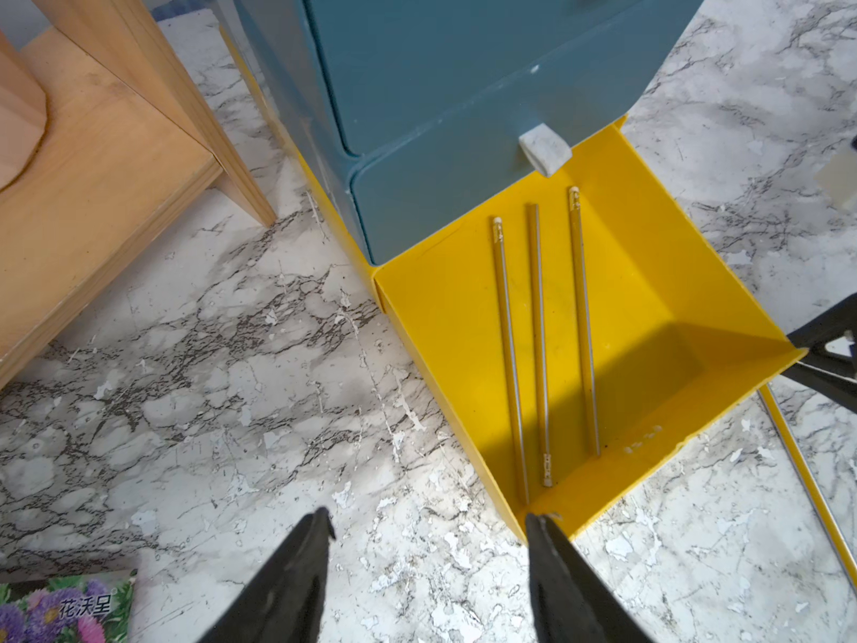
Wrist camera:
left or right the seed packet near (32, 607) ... left
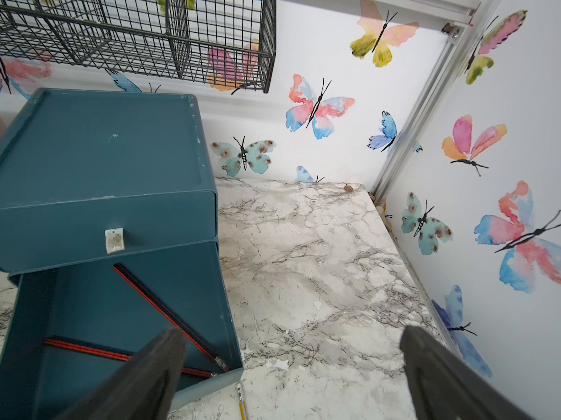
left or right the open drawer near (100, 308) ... left
